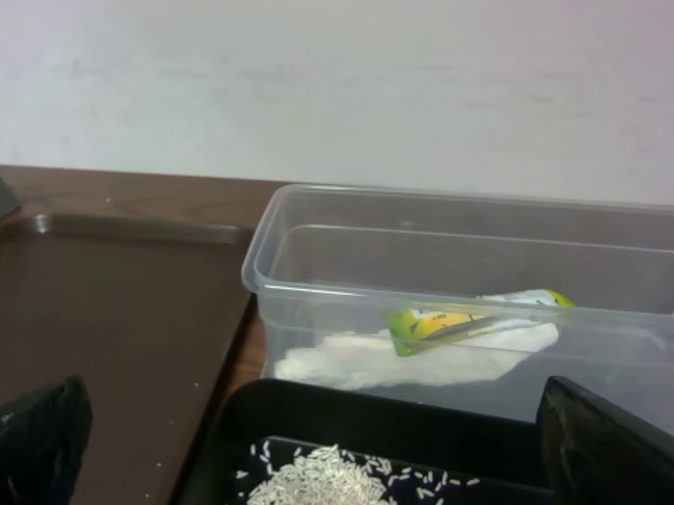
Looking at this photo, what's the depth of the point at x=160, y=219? 19.4 in
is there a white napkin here Yes
